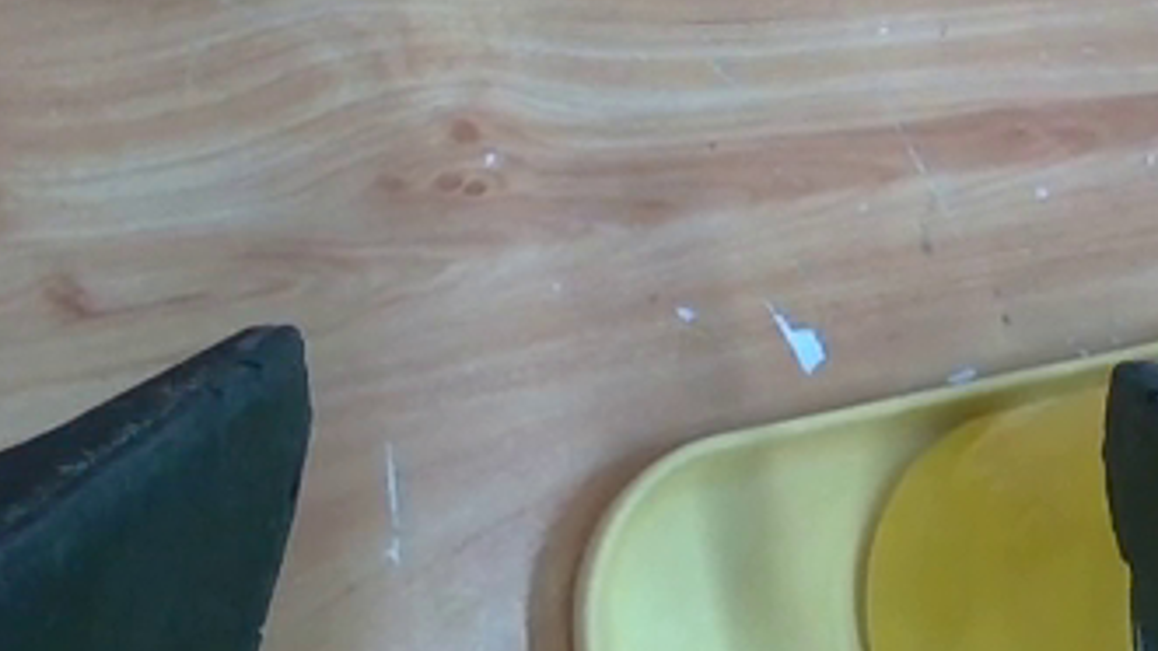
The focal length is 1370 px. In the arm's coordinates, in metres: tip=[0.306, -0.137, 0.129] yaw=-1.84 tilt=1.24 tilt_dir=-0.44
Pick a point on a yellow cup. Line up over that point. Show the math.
Yellow cup: at (1019, 617)
Spot straight below the gripper: (422, 488)
Offset right in the image ≈ 0.093 m
Offset up in the image ≈ -0.020 m
Image right, in the arm's axes = (cos(yaw), sin(yaw)) = (cos(-1.84), sin(-1.84)) = (-0.266, -0.964)
Image up, in the arm's axes = (-sin(yaw), cos(yaw)) = (0.964, -0.266)
Move = offset right × image right + offset up × image up = 0.093 × (-0.266, -0.964) + (-0.020) × (0.964, -0.266) = (-0.044, -0.084) m
New position = tip + move = (0.306, -0.137) + (-0.044, -0.084) = (0.262, -0.221) m
Distance to move = √((-0.044)² + (-0.084)²) = 0.095 m
Already lined up (within 0.02 m)? 0.095 ≥ 0.02, so no
